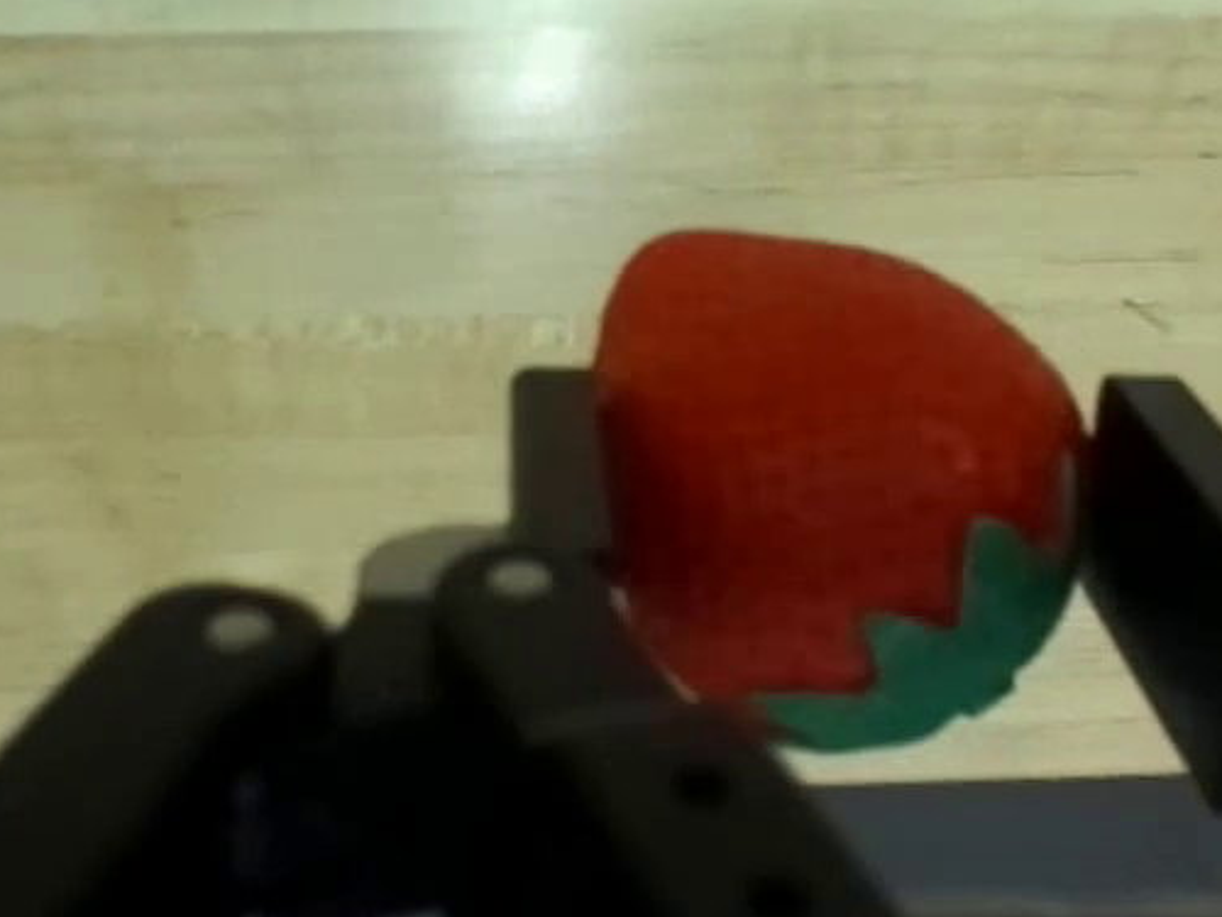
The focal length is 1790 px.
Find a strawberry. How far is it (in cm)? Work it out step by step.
Position in the image: (841, 431)
Opposite edges: (809, 742), (851, 248)
Apparent size = sqrt((851 - 809)^2 + (742 - 248)^2) = 496 px
True size: about 4.4 cm
Distance from the camera = focal length * true size / apparent size = 1790 * 4.4 / 496 = 15.9 cm
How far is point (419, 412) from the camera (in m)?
0.307
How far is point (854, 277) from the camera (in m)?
0.160
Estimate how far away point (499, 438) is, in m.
0.311
